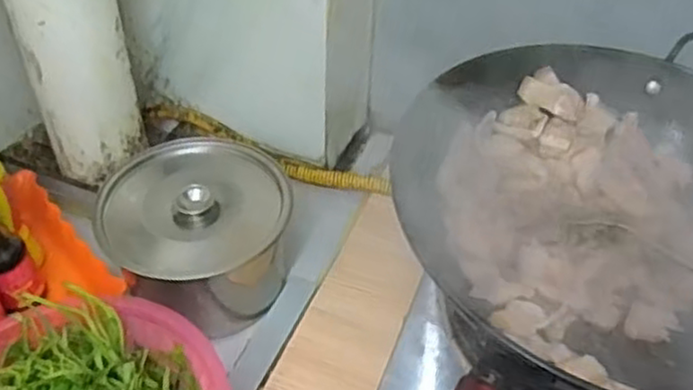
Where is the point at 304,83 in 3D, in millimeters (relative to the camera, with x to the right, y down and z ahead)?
(-50, -135, 862)

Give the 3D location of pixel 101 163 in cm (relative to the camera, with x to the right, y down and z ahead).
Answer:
(-29.6, -3.7, 86.5)

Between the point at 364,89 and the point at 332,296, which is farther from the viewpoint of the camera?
the point at 364,89

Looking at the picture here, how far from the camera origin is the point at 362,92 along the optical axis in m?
0.919

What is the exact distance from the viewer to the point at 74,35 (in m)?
0.747

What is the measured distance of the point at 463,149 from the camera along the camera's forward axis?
24.88 inches

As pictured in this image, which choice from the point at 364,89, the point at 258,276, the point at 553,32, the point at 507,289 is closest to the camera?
the point at 507,289

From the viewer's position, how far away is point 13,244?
0.734m

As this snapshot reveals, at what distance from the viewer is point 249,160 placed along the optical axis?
0.771 meters

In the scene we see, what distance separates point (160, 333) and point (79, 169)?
296 millimetres

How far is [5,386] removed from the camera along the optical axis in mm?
622

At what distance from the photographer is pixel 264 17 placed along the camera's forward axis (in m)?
0.830

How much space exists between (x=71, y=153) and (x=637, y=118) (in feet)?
2.061

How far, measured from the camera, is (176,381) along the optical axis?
663 millimetres

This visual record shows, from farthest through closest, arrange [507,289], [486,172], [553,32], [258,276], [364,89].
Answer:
1. [364,89]
2. [553,32]
3. [258,276]
4. [486,172]
5. [507,289]

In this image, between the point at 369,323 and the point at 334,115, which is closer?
the point at 369,323

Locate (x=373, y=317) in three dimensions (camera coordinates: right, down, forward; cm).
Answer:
(3.1, 13.9, 81.3)

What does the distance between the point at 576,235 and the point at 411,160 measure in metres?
0.158

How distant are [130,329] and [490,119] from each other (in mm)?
385

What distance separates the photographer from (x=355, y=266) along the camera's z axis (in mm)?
841

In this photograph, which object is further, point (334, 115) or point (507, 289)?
point (334, 115)

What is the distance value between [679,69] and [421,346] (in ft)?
1.140

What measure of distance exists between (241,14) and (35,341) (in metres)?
0.424
